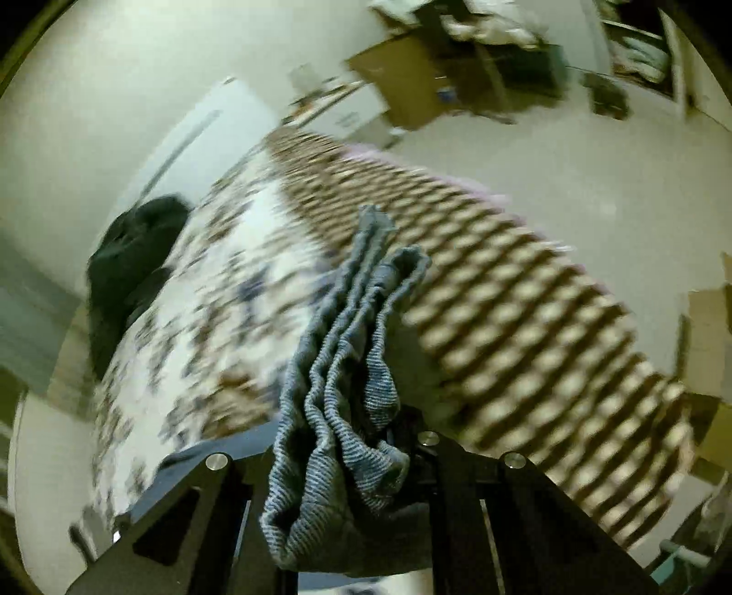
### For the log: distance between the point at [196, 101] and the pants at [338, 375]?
180.5 centimeters.

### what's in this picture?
A black gripper is holding a bunched-up piece of blue-grey denim-like fabric above a bed in a cluttered room.

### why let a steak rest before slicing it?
Resting lets the juices settle back into the meat so less runs out when you cut it.

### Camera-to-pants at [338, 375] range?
8.5 centimeters.

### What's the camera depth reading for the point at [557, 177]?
74.8 centimeters.

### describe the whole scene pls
The view is tilted and shows a bed with patterned bedding, with a dark cloth lying on its far left side. A black gripper in front holds folded blue-grey fabric. Around the bed there's a pale floor, cardboard boxes, a white drawer unit and some clutter near the back.

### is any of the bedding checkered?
Yes, part of it has a brown and cream checkered pattern.

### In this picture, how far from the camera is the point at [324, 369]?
8.9 centimeters.

